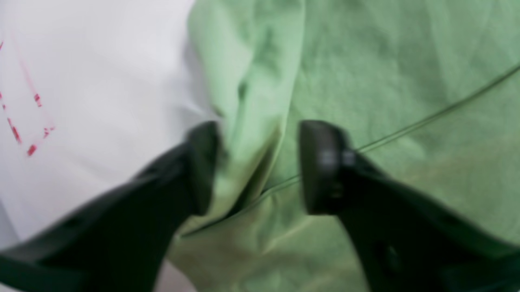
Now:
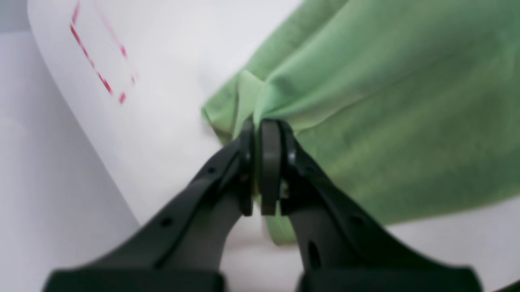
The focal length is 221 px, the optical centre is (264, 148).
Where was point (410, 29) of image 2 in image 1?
hidden
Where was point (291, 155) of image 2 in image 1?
on the gripper
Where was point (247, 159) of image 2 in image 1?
on the gripper
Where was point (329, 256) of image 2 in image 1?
on the gripper
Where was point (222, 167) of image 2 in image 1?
on the gripper
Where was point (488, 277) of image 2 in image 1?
out of view
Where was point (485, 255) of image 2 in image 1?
out of view
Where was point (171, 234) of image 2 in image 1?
on the gripper
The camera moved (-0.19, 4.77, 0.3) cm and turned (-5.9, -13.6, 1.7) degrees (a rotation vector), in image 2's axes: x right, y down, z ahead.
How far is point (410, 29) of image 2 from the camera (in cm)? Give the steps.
Same point in image 1: hidden, so can't triangulate
Depth by eye ≈ 12.9 cm
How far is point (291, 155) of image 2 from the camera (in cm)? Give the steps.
Same point in image 1: it moves with the camera, so can't triangulate
Depth by eye ≈ 9.3 cm
